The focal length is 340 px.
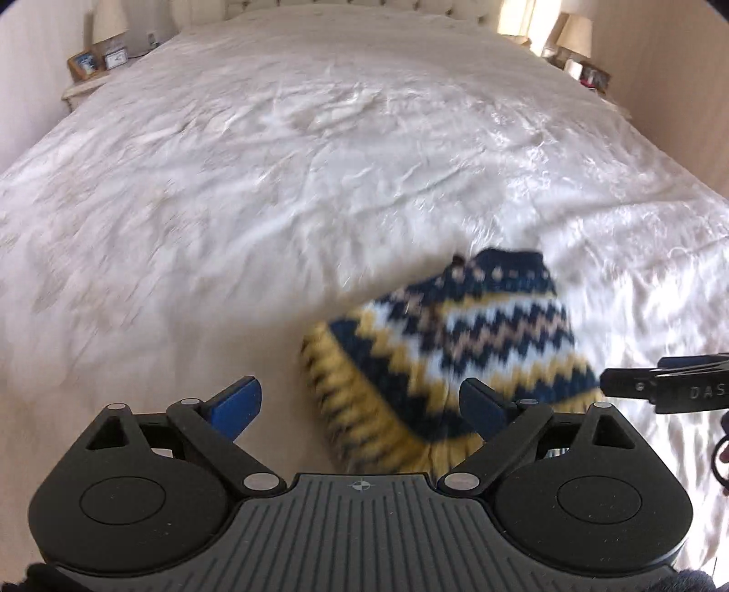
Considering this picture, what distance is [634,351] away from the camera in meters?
0.262

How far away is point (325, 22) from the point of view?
2.857 ft

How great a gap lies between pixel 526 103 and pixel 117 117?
89.4 cm

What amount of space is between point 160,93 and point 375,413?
0.753 m

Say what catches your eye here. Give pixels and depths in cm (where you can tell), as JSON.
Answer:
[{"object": "sweater", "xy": [455, 345], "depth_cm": 22.3}, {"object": "bed", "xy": [318, 159], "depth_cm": 38.0}, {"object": "frames", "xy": [98, 57]}]

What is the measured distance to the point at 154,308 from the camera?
243 mm

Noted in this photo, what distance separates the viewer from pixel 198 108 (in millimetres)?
467

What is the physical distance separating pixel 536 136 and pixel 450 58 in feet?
1.571

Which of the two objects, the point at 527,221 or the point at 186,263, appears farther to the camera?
the point at 527,221

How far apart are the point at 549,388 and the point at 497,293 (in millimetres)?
87

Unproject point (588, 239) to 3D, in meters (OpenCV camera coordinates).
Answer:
(0.285, -0.080, 0.348)

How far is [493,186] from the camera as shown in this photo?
0.384 m

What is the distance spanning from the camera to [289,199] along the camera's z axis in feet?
1.084

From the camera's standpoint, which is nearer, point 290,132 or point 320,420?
point 320,420

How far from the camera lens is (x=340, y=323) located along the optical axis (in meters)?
0.238

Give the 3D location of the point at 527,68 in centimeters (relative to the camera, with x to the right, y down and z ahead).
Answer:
(56.7, -80.4, 83.9)

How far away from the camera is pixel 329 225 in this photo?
312 mm

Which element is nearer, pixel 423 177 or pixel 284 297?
pixel 284 297
